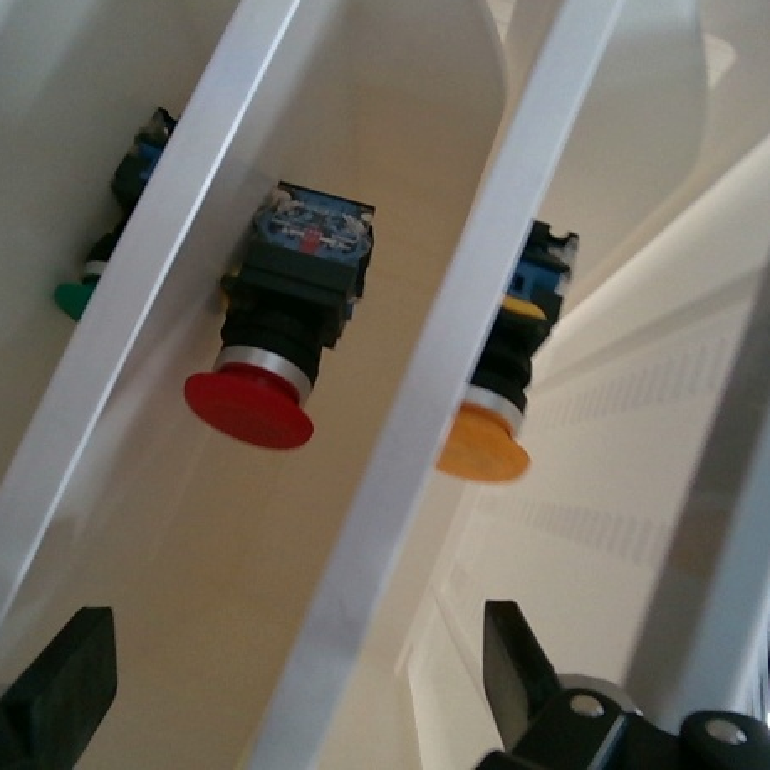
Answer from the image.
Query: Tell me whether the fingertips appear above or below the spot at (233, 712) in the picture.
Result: Above.
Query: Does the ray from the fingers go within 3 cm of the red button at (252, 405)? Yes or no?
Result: No.
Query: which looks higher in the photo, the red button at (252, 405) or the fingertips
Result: The red button at (252, 405).
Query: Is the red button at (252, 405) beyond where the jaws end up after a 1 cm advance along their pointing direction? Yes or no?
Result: Yes.
